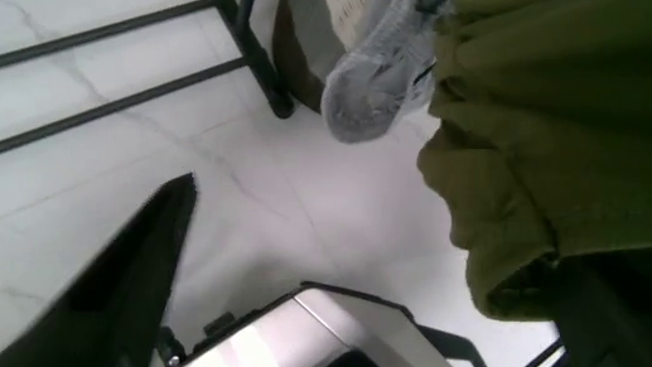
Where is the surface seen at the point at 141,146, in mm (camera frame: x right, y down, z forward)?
(-341, -68, 748)

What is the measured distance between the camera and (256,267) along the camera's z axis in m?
0.759

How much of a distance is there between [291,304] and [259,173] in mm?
352

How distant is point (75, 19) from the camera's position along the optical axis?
76.8 cm

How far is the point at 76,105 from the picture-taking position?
0.729 meters

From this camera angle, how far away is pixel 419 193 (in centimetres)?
91.7

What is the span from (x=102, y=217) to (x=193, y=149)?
0.661ft

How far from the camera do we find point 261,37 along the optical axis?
87.5 cm

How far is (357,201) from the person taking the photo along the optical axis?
867mm

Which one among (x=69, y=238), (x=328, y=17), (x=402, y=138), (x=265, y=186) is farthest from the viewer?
(x=402, y=138)

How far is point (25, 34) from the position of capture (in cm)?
73.1

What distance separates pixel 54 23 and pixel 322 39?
52.3cm

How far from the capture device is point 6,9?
0.732 m

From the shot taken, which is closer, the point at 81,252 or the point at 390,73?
the point at 390,73

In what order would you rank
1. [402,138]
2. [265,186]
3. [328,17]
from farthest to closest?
[402,138]
[265,186]
[328,17]

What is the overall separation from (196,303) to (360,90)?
47.5 cm

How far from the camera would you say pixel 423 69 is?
441 millimetres

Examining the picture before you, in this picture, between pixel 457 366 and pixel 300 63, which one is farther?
pixel 300 63

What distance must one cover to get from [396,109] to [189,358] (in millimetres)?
380

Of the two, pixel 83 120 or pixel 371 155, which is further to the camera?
pixel 371 155

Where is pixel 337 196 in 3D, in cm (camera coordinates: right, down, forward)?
(2.4, 2.7, 85.4)

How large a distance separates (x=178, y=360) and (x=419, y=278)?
0.539 metres

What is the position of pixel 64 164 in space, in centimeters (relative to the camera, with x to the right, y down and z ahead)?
(-45.6, -3.3, 69.7)
